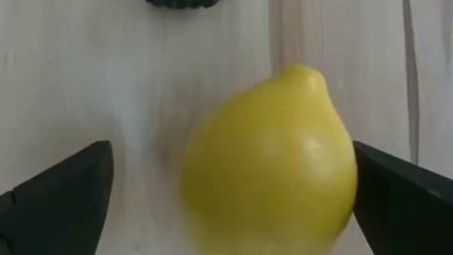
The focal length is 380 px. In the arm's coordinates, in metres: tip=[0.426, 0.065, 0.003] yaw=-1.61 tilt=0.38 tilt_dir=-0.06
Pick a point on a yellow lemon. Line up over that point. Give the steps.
Yellow lemon: pixel (268, 181)
Going straight down, the gripper lands at: (237, 157)
Error right in the picture ≈ 0.003 m
Error up in the picture ≈ -0.001 m
Picture right, in the arm's axes = (cos(yaw), sin(yaw)) = (cos(-1.61), sin(-1.61)) = (-0.039, -0.999)
Picture up, in the arm's axes = (-sin(yaw), cos(yaw)) = (0.999, -0.039)
Move = error right · picture right + error up · picture up = 0.003 · (-0.039, -0.999) + (-0.001) · (0.999, -0.039) = (-0.001, -0.003) m
New position = tip + move = (0.426, 0.065) + (-0.001, -0.003) = (0.425, 0.062) m
Length of the move = √((-0.001)² + (-0.003)²) = 0.003 m
Already lined up (within 0.02 m)? 0.003 < 0.02, so yes
